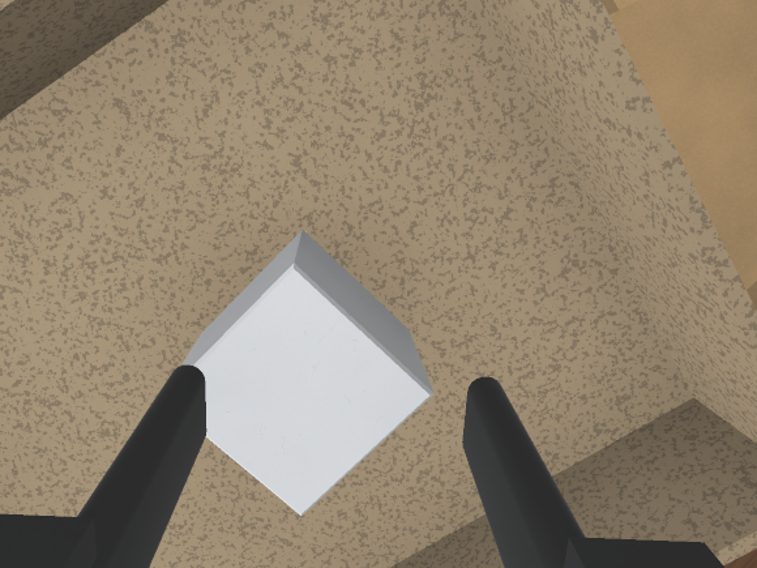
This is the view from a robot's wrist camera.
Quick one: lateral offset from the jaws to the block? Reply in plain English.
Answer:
Should be 0.008 m left.
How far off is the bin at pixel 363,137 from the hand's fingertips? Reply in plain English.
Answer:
About 0.092 m.
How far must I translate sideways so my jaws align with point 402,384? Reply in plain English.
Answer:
0.018 m right to line up with point 402,384.
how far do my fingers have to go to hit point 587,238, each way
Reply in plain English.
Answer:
Travel 0.086 m right, 0.027 m up and 0.069 m forward.
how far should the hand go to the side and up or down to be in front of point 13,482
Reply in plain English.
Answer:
Approximately 0.122 m left and 0.065 m down.
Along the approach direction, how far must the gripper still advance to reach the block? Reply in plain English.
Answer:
0.013 m ahead.
